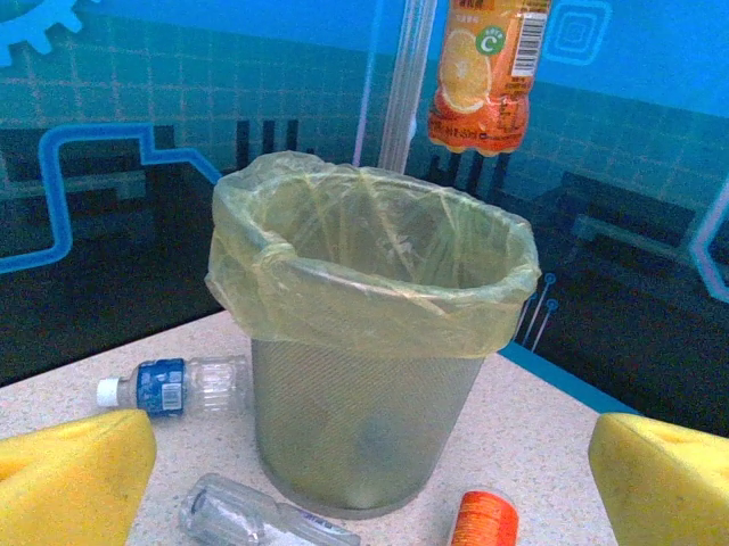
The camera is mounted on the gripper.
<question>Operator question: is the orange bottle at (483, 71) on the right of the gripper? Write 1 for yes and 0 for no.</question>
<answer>1</answer>
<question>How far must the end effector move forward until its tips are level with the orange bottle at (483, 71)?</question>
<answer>About 21.6 centimeters, forward only.</answer>
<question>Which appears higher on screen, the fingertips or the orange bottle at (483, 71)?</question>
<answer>In the picture, the orange bottle at (483, 71) appears higher than the fingertips.</answer>
